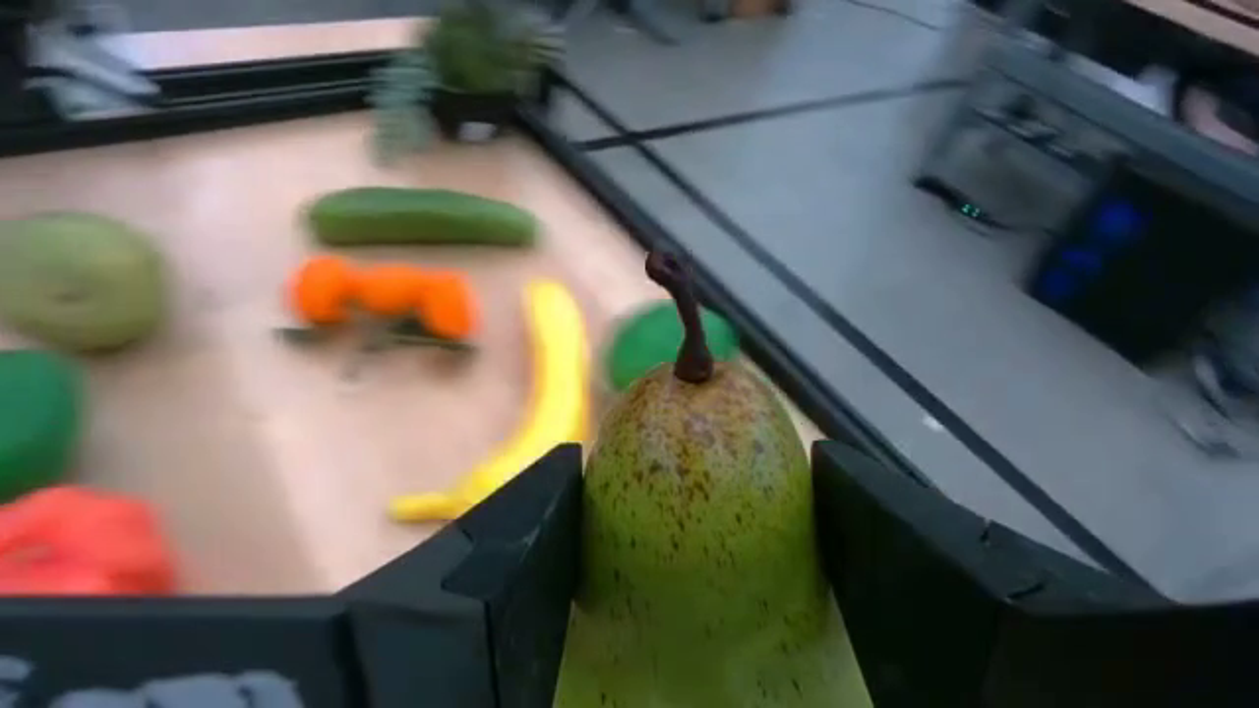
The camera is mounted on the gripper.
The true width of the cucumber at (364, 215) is 38 millimetres.
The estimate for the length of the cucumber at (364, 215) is 156 millimetres.
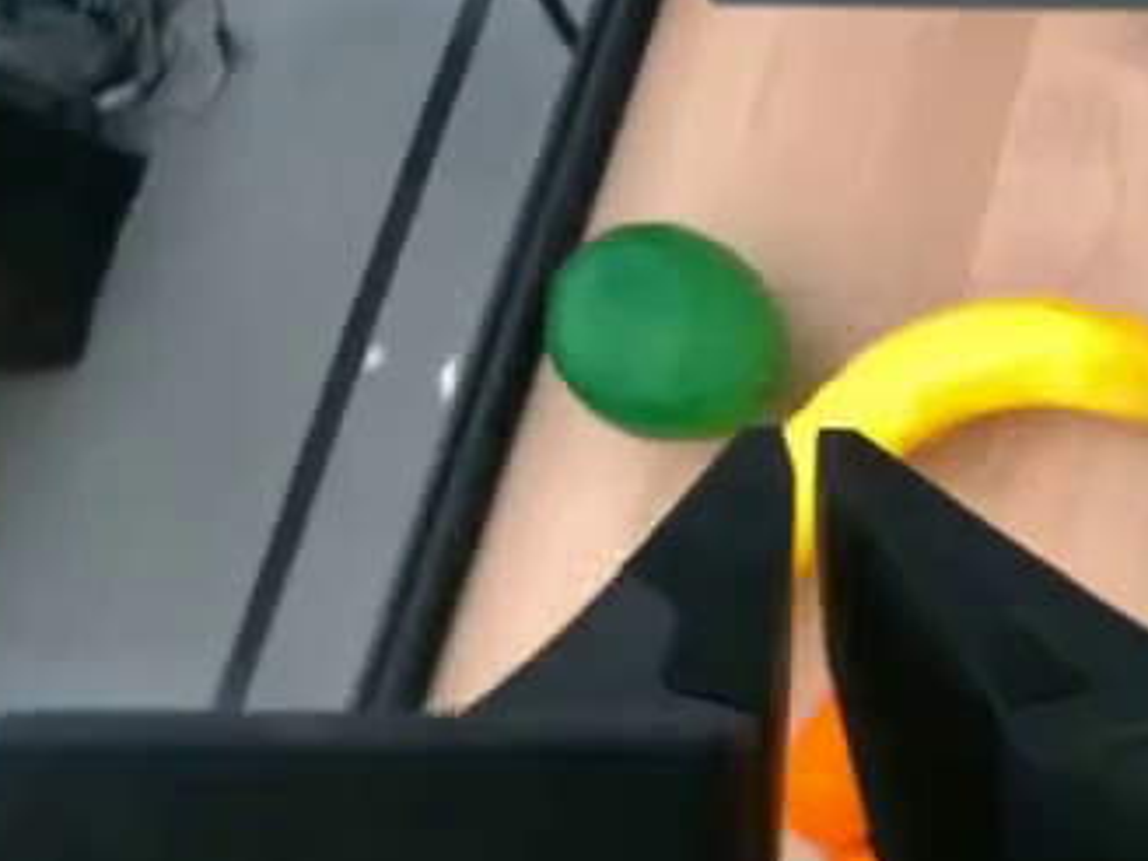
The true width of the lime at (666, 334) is 73 millimetres.
